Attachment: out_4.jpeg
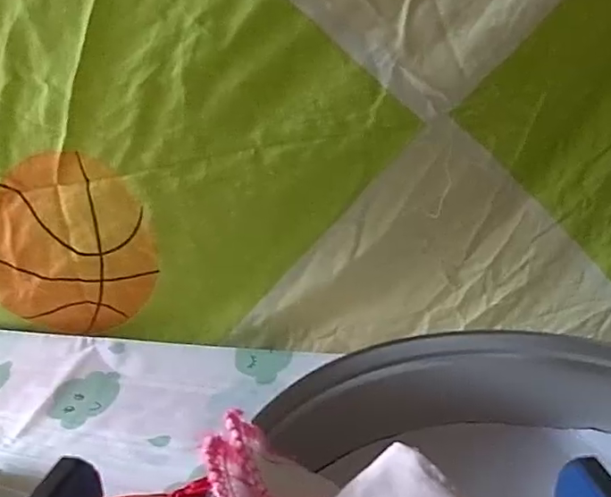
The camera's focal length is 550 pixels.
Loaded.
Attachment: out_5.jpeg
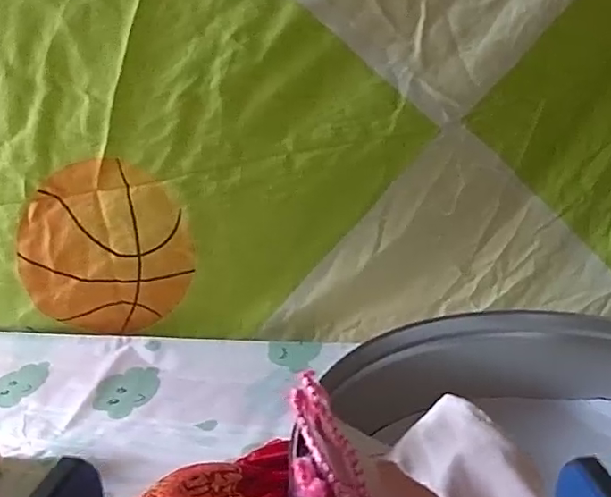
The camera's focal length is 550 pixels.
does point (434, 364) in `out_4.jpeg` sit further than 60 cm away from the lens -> no
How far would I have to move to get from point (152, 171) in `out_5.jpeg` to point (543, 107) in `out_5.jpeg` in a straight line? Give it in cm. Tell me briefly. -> Around 27.9 cm.
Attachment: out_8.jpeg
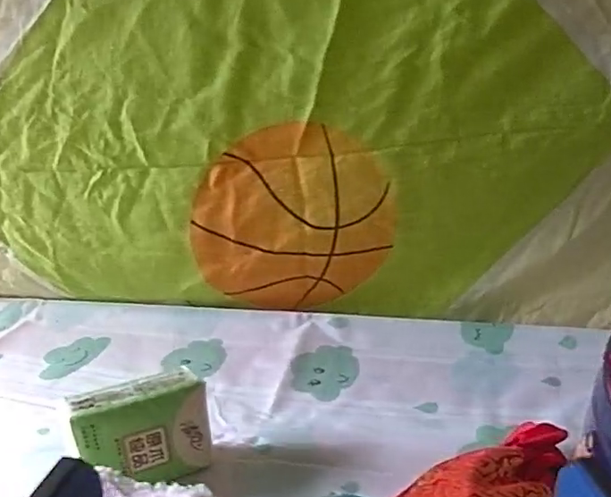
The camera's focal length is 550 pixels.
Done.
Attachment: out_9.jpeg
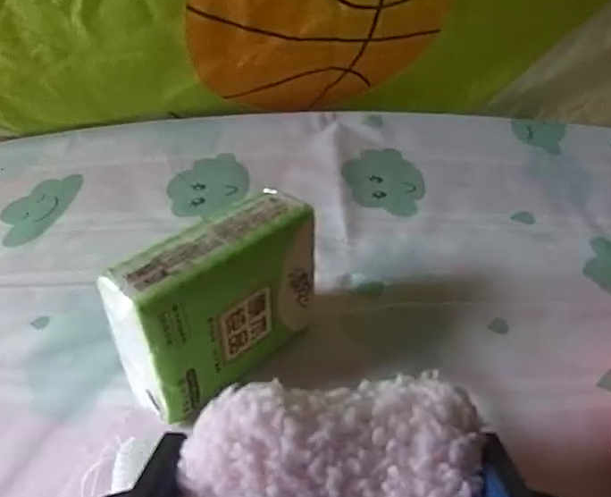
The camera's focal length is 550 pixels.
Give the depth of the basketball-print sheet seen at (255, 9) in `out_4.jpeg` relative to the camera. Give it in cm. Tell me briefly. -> It's about 29.9 cm away.
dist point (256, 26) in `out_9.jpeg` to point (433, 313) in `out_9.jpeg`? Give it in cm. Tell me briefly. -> Just about 18.6 cm.
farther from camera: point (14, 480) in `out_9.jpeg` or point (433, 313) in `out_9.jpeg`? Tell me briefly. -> The farther one is point (433, 313) in `out_9.jpeg`.
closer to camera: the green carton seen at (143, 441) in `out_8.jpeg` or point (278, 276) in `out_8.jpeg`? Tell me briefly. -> It looks like the green carton seen at (143, 441) in `out_8.jpeg` is nearer.
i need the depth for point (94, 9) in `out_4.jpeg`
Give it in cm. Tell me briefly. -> The depth is 30.2 cm.
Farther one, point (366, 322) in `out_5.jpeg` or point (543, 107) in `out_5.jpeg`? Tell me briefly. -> Probably point (366, 322) in `out_5.jpeg`.
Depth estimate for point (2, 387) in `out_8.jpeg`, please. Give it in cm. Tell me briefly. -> Roughly 33.2 cm.
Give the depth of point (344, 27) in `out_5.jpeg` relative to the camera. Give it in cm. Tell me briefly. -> It's about 33.4 cm away.
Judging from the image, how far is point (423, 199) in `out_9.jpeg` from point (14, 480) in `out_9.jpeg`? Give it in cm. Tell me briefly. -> Around 22.2 cm.
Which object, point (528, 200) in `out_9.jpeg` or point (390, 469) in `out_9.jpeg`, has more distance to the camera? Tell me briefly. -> Point (528, 200) in `out_9.jpeg` is the farther one.
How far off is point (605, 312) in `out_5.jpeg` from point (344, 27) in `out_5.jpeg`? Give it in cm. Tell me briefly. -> Roughly 30.1 cm in a straight line.
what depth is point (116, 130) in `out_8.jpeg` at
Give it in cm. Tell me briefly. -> Close to 37.4 cm.
